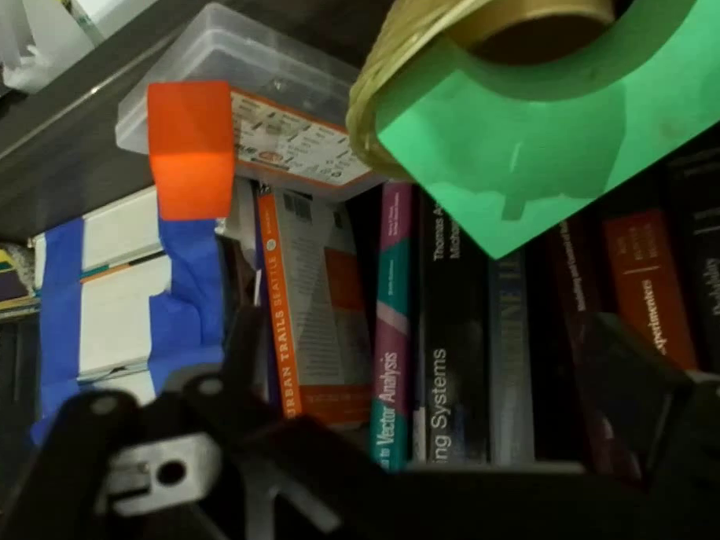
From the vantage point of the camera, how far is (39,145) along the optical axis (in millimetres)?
327

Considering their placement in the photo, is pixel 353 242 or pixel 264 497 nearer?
pixel 264 497

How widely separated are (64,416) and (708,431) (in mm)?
111

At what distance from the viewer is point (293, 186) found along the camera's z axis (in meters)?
0.377

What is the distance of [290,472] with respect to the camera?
84mm

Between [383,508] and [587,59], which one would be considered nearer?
[383,508]

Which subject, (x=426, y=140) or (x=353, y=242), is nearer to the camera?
(x=426, y=140)

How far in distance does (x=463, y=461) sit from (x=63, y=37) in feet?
1.401

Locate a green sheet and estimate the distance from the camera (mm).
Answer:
(523, 166), 216 mm

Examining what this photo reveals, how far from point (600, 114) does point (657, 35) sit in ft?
0.094

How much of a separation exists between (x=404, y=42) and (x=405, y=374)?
0.225m

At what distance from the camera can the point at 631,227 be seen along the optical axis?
330 mm

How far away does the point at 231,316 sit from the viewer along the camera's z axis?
1.160 feet

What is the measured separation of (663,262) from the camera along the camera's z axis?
1.041 feet

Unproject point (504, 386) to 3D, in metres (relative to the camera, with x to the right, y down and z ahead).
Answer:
(0.079, 0.064, 0.326)

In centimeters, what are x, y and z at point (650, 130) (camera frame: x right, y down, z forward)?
(10.0, -4.8, 20.7)

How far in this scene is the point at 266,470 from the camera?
0.292ft

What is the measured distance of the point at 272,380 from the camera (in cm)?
35.8
